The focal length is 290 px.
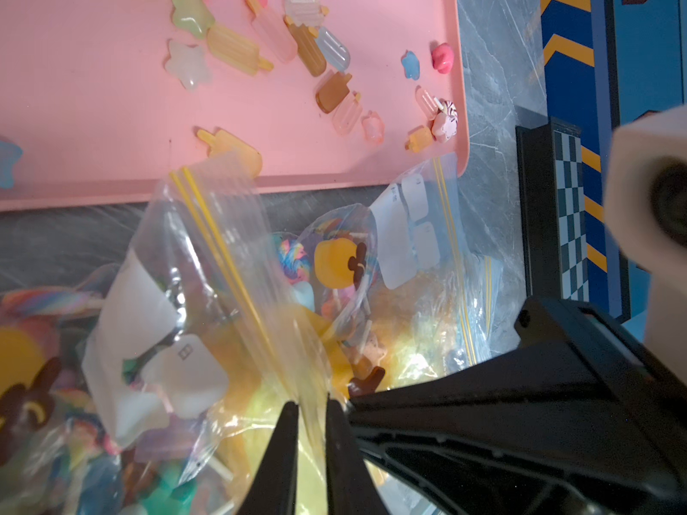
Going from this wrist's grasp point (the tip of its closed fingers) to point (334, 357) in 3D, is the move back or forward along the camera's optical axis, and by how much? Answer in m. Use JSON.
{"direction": "forward", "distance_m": 0.053}

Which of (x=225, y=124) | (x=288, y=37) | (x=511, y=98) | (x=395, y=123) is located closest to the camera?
(x=225, y=124)

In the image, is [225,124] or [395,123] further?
[395,123]

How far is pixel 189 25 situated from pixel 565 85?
654mm

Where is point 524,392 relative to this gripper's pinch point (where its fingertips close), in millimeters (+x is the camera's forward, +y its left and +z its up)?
(6, -68, 8)

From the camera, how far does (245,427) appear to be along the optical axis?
121 mm

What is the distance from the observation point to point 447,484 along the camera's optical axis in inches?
4.36

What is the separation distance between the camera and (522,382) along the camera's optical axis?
0.103 m

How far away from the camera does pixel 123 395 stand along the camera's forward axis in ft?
0.271

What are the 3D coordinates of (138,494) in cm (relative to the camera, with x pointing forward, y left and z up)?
(9.9, 7.5, -8.1)

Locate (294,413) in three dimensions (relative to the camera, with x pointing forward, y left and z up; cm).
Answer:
(8.6, 1.5, -4.4)

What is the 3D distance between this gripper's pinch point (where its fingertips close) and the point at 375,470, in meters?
0.128

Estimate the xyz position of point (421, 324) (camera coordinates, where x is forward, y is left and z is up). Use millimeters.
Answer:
(200, -51, -42)

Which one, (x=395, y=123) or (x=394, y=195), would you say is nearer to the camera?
(x=394, y=195)

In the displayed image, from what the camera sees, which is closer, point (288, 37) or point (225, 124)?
point (225, 124)

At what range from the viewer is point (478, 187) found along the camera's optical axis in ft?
1.134

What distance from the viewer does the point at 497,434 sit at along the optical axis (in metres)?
0.092

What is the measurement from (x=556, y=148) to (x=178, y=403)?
494mm

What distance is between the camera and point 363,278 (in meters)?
0.164

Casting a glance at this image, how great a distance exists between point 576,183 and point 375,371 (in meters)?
0.480

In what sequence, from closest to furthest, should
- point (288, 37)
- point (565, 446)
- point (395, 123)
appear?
point (565, 446) → point (288, 37) → point (395, 123)

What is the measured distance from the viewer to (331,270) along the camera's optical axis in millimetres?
155

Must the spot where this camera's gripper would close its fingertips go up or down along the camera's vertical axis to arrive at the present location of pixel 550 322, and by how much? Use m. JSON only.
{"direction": "up", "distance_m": 0.024}

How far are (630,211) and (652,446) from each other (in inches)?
2.31

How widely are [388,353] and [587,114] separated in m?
0.602

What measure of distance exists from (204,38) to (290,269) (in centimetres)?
11.8

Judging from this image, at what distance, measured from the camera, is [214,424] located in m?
0.111
